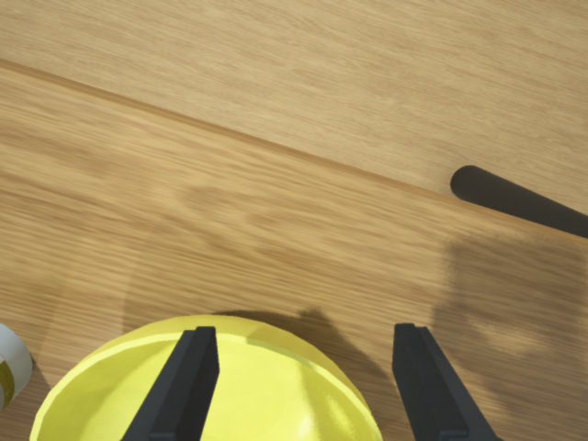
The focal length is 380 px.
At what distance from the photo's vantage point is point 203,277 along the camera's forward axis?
20.3 cm

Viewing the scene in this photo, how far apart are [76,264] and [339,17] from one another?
0.847 meters

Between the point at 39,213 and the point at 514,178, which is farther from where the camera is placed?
the point at 514,178

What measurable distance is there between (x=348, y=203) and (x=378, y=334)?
0.263 feet

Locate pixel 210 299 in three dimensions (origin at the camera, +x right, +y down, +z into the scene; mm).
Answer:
(-45, 43, 207)

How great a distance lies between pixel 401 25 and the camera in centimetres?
86.7

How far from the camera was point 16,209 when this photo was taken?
191 mm

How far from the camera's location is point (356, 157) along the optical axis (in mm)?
968

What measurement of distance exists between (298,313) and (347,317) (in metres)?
0.028

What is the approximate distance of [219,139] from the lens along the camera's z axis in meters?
0.179

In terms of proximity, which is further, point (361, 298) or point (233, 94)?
point (233, 94)

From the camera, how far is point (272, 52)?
2.909ft

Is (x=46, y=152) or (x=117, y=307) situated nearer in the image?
(x=46, y=152)

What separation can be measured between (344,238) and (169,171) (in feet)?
0.304

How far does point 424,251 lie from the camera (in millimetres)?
198

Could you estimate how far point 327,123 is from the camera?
3.083 ft

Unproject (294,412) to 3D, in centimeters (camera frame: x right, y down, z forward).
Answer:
(0.0, 11.5, 22.8)

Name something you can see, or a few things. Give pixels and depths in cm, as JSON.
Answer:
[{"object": "bowl", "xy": [242, 395], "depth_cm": 22.4}]
